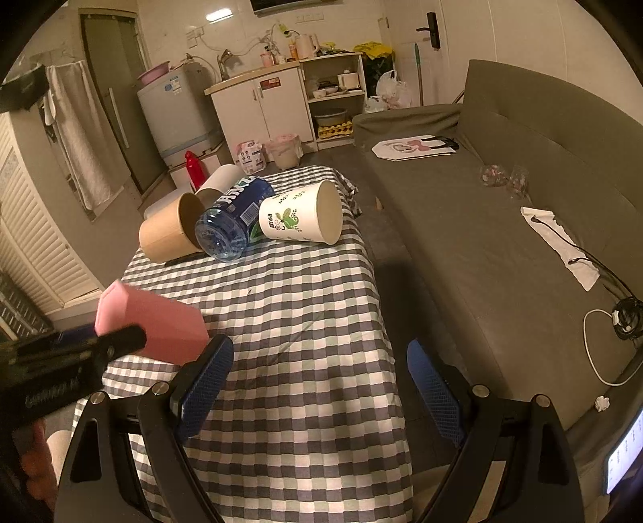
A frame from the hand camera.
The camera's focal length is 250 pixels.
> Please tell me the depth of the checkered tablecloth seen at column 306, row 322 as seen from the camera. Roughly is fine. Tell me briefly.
22cm.
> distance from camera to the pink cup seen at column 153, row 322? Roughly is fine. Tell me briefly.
15cm from the camera.
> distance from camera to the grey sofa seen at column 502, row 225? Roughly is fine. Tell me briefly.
Close to 53cm.
